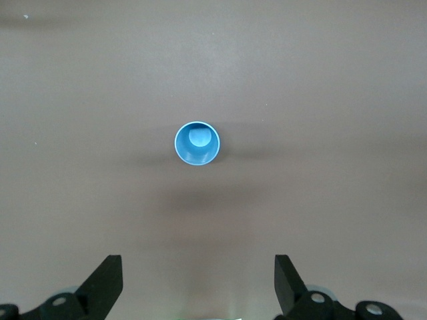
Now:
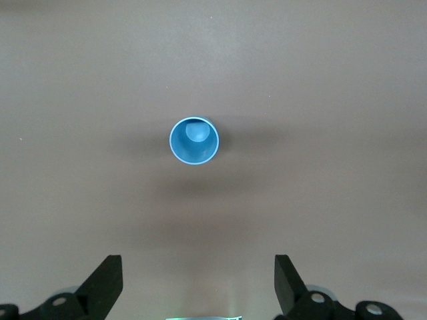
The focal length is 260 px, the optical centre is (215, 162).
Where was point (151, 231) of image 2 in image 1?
[155, 232]
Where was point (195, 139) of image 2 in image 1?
[197, 143]
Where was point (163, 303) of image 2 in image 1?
[165, 304]
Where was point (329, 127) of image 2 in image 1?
[322, 133]
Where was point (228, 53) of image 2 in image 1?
[228, 65]
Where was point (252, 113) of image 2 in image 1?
[250, 120]
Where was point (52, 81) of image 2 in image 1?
[67, 90]
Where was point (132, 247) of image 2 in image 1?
[136, 247]
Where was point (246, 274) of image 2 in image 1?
[246, 275]
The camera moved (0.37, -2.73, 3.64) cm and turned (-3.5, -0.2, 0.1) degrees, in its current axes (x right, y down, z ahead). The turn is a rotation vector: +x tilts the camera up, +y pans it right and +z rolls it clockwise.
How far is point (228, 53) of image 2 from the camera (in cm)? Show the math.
Same point in image 1: (228, 65)
Lens distortion: small
Without the rotation = (228, 65) rotated by (3.5, 0.2, -0.1) degrees = (229, 46)
Parallax in y = 46 - 53 = -7 px, too small to triangulate
Depth by eye ~ 46.7 cm
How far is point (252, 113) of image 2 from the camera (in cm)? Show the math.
Same point in image 1: (250, 120)
Lens distortion: small
Without the rotation = (250, 120) rotated by (3.5, 0.2, -0.1) degrees = (251, 103)
Parallax in y = 103 - 113 = -10 px
Pixels from centre = 103 - 162 = -59 px
Depth = (focal length * move down - pixels from centre * move ahead) / parallax = (260 * (-2.73) - (-59) * 3.64) / (-10) = (-709.8 - (-214.76)) / (-10) = -495.04 / (-10) = 49.5 cm
